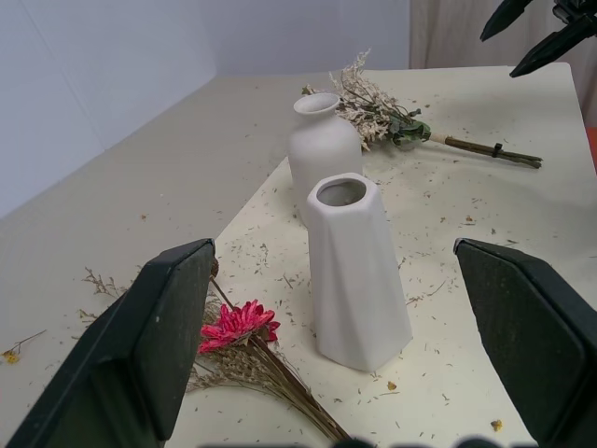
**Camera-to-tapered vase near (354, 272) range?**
Its depth is about 223 mm.

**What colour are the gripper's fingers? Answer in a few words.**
Black

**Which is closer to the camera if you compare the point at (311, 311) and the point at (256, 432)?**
Closer: the point at (256, 432)

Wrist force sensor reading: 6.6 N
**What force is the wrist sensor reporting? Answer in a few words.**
6.6 N

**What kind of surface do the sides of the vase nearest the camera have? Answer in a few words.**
Smooth, flat angled facets

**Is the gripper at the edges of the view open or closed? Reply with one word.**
Open

